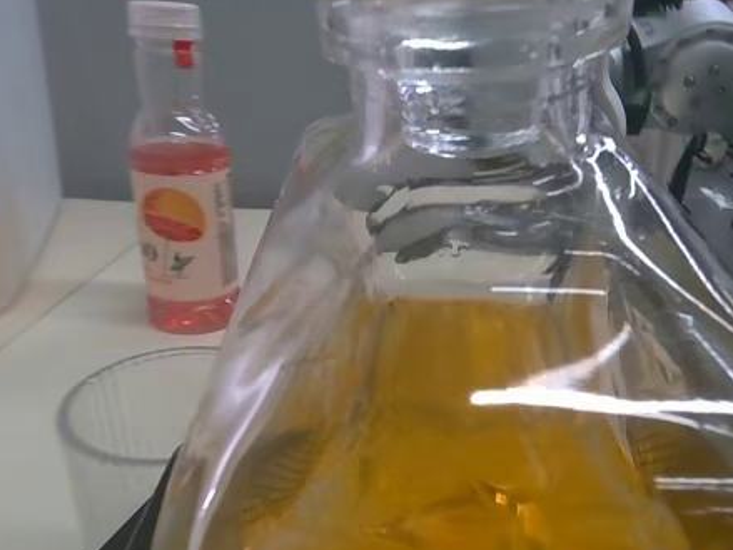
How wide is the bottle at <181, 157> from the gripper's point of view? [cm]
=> 5.8 cm
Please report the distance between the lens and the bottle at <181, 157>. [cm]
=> 40.4 cm
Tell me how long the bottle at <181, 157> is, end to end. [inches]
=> 7.8 in
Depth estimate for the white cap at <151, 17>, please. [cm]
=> 37.6 cm
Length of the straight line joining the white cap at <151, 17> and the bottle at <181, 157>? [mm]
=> 78 mm
